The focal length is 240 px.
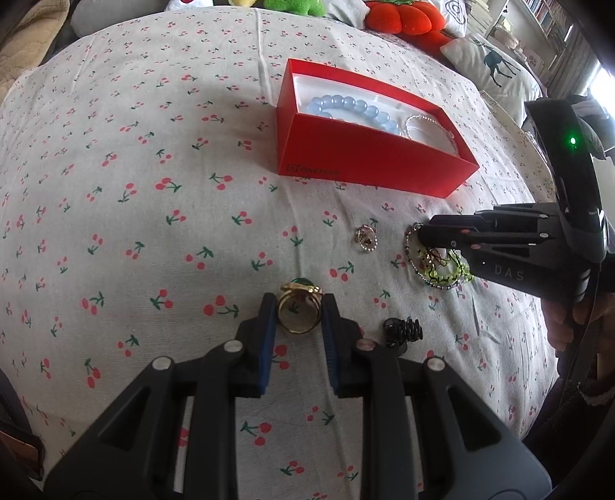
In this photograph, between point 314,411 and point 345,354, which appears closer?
point 345,354

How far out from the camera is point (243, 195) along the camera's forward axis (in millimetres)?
146

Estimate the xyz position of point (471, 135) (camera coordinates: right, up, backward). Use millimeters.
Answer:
(326, 198, -319)

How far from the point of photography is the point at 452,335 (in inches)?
5.48

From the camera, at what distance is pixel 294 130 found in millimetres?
132

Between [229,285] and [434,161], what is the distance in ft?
0.57

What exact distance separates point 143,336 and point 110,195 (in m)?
0.10

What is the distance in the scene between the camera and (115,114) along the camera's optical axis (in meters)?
0.15

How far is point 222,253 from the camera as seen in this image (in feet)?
0.41

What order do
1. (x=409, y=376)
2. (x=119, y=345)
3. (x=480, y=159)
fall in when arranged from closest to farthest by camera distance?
(x=409, y=376)
(x=119, y=345)
(x=480, y=159)

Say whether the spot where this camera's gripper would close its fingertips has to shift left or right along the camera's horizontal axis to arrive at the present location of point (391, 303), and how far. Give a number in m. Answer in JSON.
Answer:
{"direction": "right", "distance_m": 0.063}

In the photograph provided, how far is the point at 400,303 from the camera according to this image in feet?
0.47

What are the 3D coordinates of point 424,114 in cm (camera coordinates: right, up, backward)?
(13.7, 13.7, -20.0)

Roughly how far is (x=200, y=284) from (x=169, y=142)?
11.3 cm

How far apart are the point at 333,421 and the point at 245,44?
41.4 cm

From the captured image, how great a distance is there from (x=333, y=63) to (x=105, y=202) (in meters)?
0.33

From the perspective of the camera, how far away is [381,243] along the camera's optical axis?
0.531ft

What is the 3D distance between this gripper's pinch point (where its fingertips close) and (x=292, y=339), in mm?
21

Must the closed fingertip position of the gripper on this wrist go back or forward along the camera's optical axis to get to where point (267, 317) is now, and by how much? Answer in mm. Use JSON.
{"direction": "back", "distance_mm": 34}

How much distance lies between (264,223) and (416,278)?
115 millimetres

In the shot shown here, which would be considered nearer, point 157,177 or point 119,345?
point 119,345

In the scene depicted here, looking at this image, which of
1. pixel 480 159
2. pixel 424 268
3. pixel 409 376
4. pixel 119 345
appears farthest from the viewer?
pixel 480 159

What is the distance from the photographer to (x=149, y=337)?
0.10 m

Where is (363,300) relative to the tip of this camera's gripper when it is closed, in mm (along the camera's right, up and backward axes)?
(42, -1, -9)

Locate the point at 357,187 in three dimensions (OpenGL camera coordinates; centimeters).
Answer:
(4.8, 4.4, -18.2)

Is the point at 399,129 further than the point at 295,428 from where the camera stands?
Yes

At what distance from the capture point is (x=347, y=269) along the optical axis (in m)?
0.15
